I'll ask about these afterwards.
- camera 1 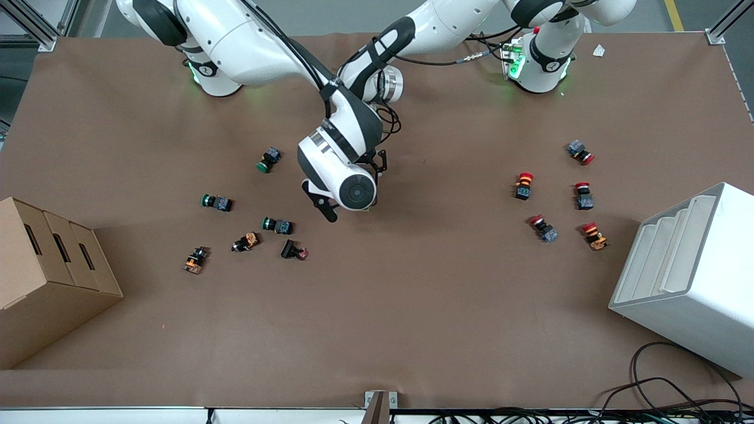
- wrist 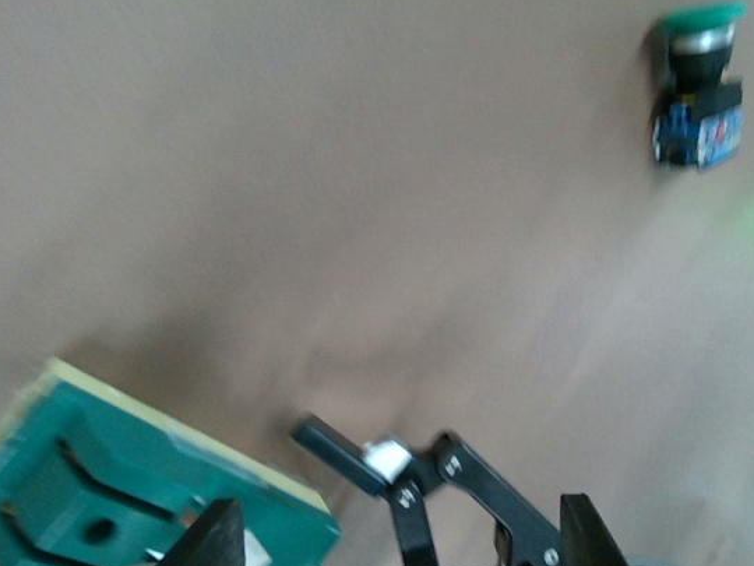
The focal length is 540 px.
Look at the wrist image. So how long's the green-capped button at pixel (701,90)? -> About 7.7 cm.
